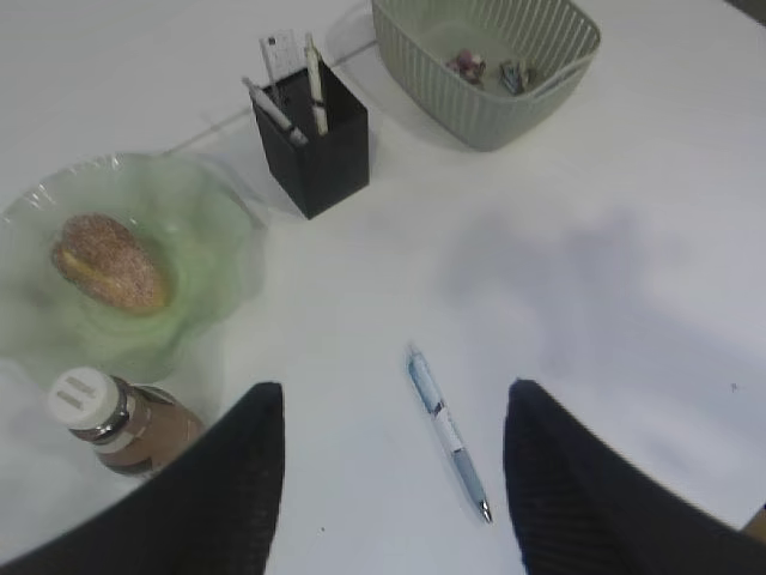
How much more must the gripper move forward for its fingers to be level with the pale blue pen at 419,370 (centimeters)? Say it as you would aloud.
Thirty-two centimetres
Is the target, the pale blue pen at 419,370, left or right of where the fingers are?
Right
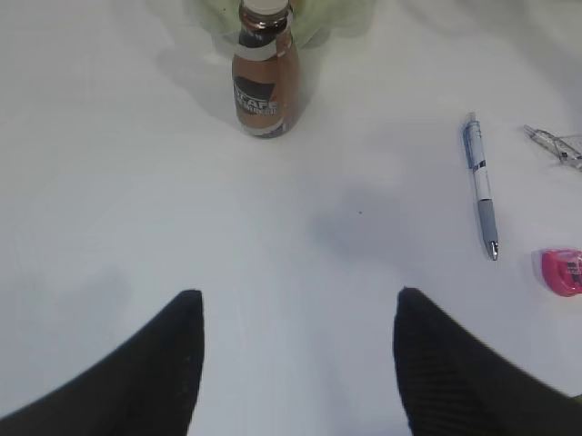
How much more must the gripper move forward for its fingers to be level with the brown coffee bottle at 265,63 (centimeters)? Say it as you would aloud.
Twenty-five centimetres
Is the target, the pen at 471,132, left or right of where the fingers are?
Right
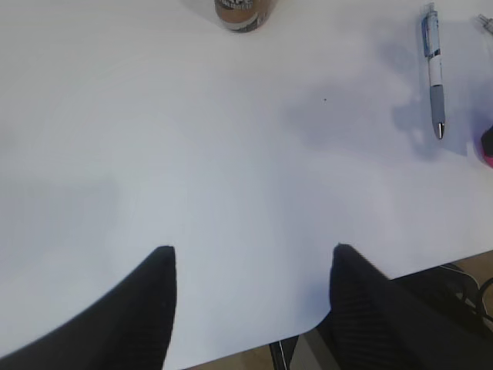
How much more must the gripper move forward for its fingers to be level with the pen at 430,22 (centimeters)? Say it as you would aloud.
Thirty-three centimetres
Is the target, the pen at 430,22, left or right of where the fingers are?
Right
